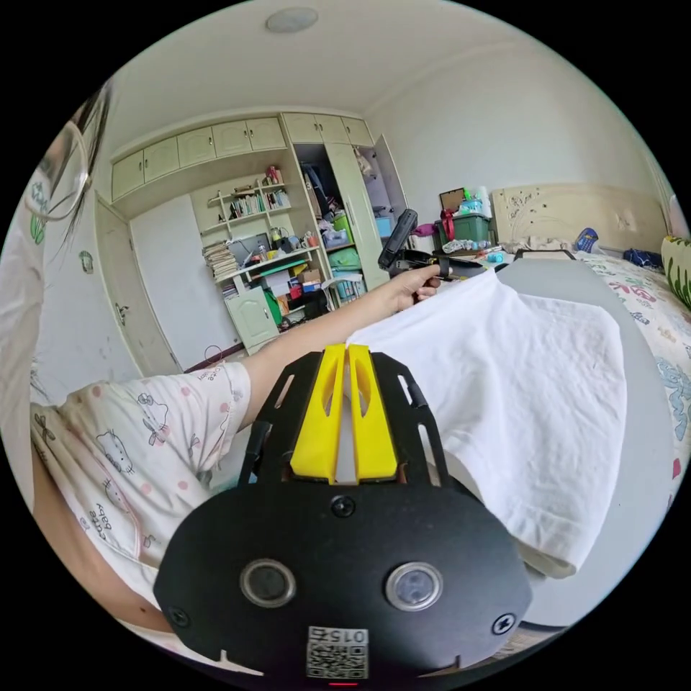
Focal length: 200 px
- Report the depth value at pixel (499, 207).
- 1.5 metres
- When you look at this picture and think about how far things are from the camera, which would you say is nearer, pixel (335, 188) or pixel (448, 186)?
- pixel (448, 186)
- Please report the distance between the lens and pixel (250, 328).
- 2.1 metres
